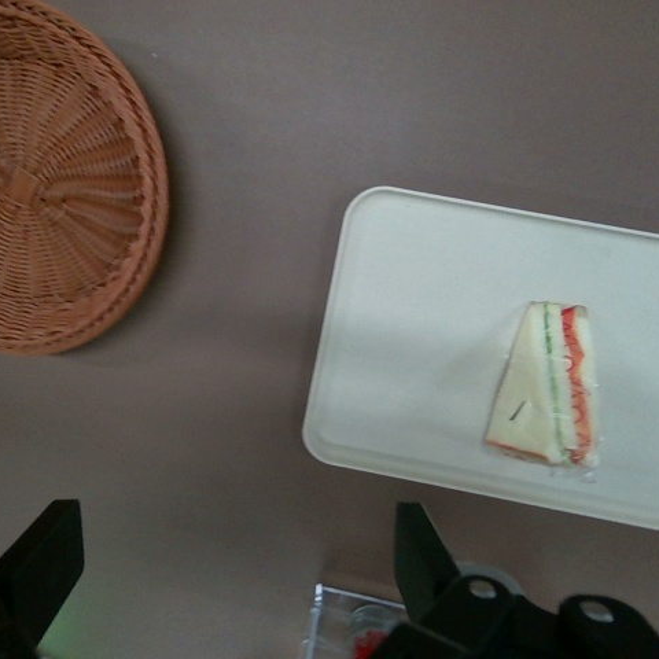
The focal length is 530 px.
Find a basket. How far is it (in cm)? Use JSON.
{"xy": [8, 181], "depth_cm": 48.3}
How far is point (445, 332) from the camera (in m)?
0.487
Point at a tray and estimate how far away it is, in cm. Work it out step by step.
Location: (438, 275)
Edges: (500, 497), (554, 217)
Size in the image = sqrt((554 - 500)^2 + (497 - 217)^2) = 285 px
Real size ≈ 26.8 cm
Depth = focal length * real size / size in the image = 530 * 26.8 / 285 = 49.8 cm
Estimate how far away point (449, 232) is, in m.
0.466
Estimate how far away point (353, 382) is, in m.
0.508
